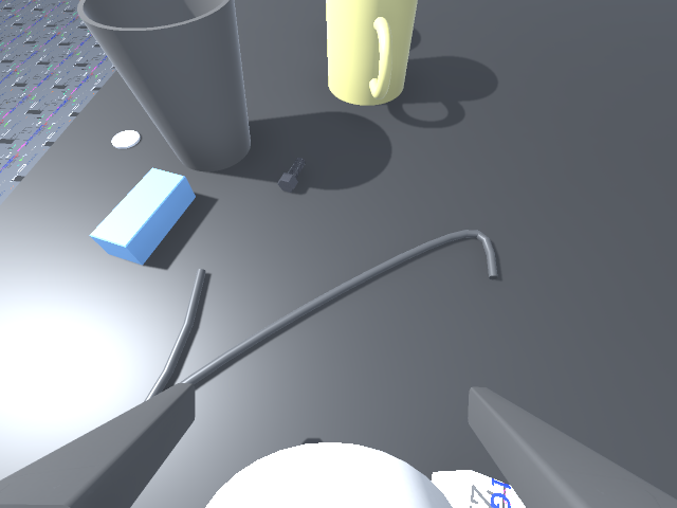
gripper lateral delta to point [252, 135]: left by 72 mm
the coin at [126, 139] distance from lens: 292 mm
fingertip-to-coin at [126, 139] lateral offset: left by 180 mm
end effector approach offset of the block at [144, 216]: 90 mm
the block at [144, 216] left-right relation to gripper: left
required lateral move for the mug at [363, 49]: right
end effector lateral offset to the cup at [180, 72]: left by 90 mm
